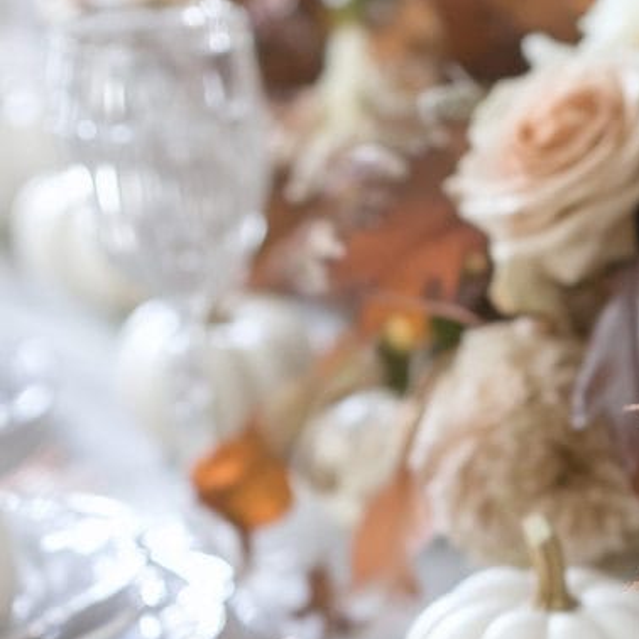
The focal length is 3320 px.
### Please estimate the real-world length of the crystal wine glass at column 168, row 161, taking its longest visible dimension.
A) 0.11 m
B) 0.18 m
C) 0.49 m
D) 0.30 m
B

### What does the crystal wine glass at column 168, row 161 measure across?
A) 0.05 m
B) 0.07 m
B

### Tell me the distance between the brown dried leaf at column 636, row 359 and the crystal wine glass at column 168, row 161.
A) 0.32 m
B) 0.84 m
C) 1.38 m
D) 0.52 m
A

